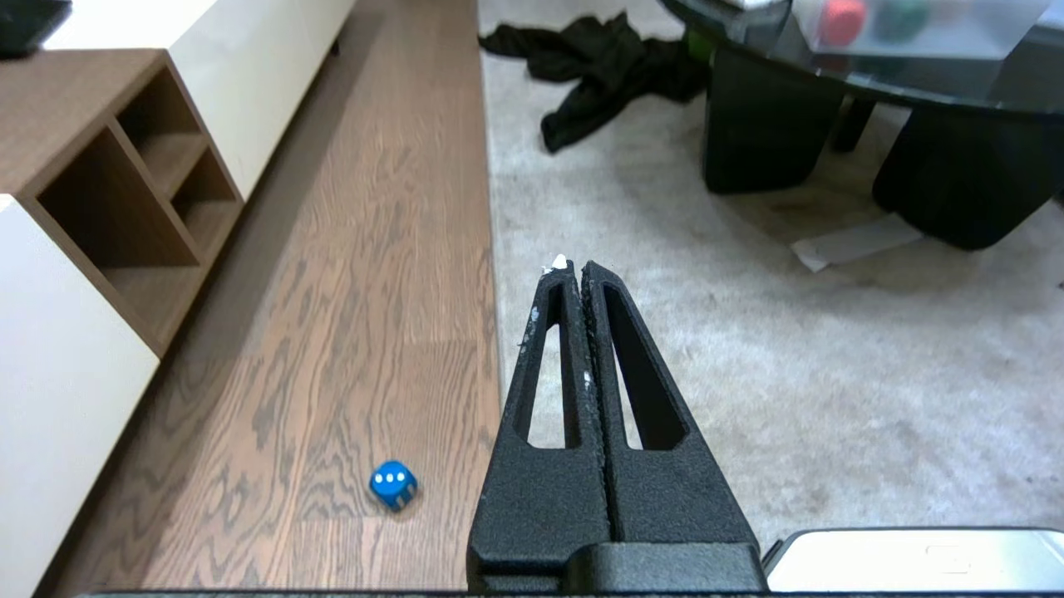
quick one: does the blue die move right or left to get to the black garment near x=626, y=67? right
is a 41 mm opening between the fingers wide enough for the blue die? (Y/N) N
Answer farther or closer: relative to the camera, which way must the black garment near x=626, y=67 move to reach the blue die? closer
